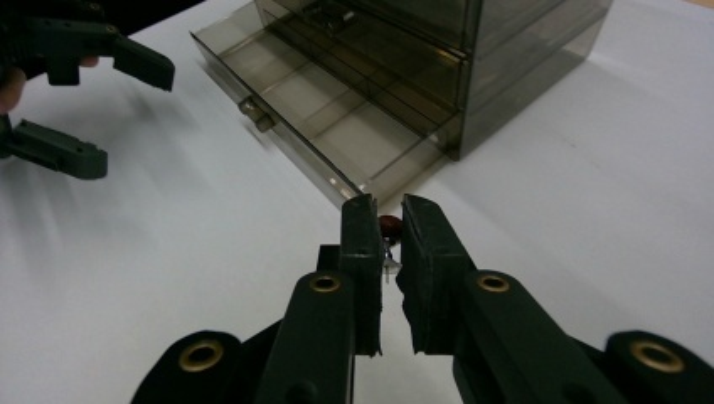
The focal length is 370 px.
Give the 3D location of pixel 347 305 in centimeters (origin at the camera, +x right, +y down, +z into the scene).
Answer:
(-0.1, 1.8, 6.4)

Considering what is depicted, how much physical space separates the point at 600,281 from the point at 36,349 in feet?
0.934

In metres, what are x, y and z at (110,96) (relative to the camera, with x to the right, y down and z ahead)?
(-0.215, -0.092, 0.317)

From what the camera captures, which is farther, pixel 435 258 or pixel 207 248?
pixel 207 248

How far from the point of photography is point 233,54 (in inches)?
12.76

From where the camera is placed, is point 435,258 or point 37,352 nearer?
point 435,258

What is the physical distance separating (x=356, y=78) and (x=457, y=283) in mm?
213

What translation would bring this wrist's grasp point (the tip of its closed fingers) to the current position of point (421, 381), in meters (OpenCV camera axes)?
(0.019, 0.071, 0.045)

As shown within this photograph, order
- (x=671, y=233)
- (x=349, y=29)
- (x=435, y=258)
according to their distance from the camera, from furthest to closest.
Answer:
(x=349, y=29), (x=671, y=233), (x=435, y=258)

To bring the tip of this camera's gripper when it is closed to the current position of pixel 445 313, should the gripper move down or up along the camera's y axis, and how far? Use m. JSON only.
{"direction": "down", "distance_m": 0.017}

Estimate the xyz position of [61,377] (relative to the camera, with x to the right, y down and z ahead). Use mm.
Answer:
(-146, 87, 180)

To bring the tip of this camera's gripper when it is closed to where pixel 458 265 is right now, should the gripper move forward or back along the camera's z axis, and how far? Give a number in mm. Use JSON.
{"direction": "back", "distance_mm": 38}

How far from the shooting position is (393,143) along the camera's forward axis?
0.772 ft

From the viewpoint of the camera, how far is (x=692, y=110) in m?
0.219

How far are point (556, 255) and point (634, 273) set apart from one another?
33 mm

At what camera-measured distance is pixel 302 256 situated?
0.656ft

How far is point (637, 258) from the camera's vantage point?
0.570 ft

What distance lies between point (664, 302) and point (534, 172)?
0.280 feet

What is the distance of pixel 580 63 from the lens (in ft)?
0.823

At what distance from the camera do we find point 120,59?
252 mm

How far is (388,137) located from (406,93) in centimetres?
3.2

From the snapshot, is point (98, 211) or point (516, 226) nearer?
point (516, 226)

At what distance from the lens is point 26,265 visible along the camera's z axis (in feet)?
0.731

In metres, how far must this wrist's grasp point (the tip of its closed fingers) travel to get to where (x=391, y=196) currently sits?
0.099

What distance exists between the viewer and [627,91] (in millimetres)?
235

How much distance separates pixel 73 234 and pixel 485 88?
10.35 inches

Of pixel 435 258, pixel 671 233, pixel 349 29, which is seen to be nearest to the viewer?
pixel 435 258
